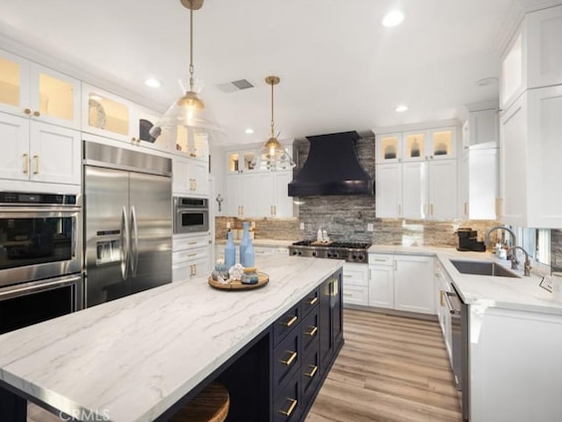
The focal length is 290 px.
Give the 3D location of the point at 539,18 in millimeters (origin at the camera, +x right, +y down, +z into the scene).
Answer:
(1542, -1148, 1736)

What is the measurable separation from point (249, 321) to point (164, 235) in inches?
92.7

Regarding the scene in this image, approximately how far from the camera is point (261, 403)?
4.67 feet

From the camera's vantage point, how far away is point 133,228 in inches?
116

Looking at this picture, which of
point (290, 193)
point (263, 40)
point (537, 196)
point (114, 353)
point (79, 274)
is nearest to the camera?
point (114, 353)

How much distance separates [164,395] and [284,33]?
215cm

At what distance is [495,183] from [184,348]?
359cm

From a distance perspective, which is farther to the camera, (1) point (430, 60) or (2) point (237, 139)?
(2) point (237, 139)

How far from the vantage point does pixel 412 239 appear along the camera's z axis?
4449 mm

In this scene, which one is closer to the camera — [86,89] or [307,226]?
[86,89]

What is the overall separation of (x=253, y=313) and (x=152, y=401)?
27.0 inches

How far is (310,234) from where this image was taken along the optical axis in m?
5.09

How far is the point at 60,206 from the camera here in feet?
7.73

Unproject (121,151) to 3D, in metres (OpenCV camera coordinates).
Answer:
(-1.62, -0.60, 2.87)

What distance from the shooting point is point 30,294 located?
7.11 feet

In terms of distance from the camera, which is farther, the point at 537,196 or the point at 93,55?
the point at 93,55

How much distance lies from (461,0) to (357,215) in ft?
10.9

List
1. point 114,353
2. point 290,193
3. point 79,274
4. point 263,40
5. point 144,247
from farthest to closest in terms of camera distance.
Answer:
point 290,193
point 144,247
point 79,274
point 263,40
point 114,353

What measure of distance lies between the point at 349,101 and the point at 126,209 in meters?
2.65

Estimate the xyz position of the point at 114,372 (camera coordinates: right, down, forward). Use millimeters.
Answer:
(-540, 521, 918)

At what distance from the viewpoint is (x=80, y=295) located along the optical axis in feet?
8.14

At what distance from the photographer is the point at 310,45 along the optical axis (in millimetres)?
2136

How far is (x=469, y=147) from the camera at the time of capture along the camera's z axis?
11.0ft
